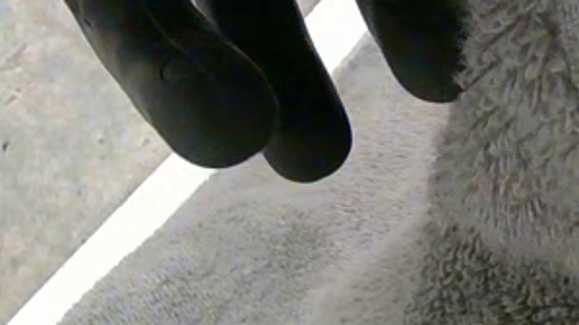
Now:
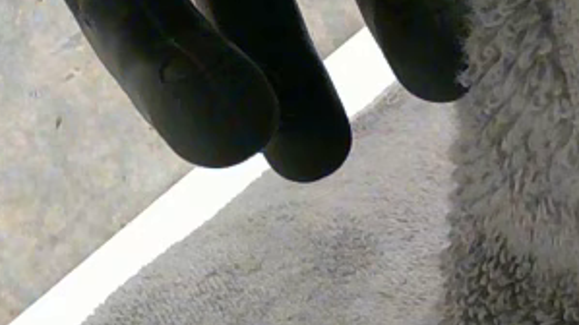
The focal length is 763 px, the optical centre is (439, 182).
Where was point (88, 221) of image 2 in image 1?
[47, 241]
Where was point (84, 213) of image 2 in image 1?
[42, 233]
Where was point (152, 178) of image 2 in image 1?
[107, 191]
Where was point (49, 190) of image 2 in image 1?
[4, 214]
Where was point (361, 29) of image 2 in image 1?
hidden
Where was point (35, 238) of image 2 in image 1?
out of view
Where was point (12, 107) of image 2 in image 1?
out of view
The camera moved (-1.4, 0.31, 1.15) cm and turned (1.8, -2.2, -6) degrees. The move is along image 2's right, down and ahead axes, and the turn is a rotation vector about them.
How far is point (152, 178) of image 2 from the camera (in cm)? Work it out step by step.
Same point in image 1: (107, 191)
Lens distortion: small
With the camera's turn undone = (107, 191) rotated by (-1.8, 2.2, 6) degrees = (141, 182)
Disparity in x = 141 - 152 = -11 px
Pixels from centre = 141 - 439 = -298 px
Depth = (focal length * move right - pixels from centre * move ahead) / disparity = (763 * (-1.4) - (-298) * 1.15) / (-11) = (-1068.2 - (-342.7)) / (-11) = -725.5 / (-11) = 66.0 cm
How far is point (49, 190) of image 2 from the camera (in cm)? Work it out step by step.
Same point in image 1: (4, 214)
Lens distortion: small
With the camera's turn undone = (4, 214) rotated by (-1.8, 2.2, 6) degrees = (39, 194)
Disparity in x = 39 - 49 = -10 px
Pixels from centre = 39 - 439 = -400 px
Depth = (focal length * move right - pixels from centre * move ahead) / disparity = (763 * (-1.4) - (-400) * 1.15) / (-10) = (-1068.2 - (-460)) / (-10) = -608.2 / (-10) = 60.8 cm
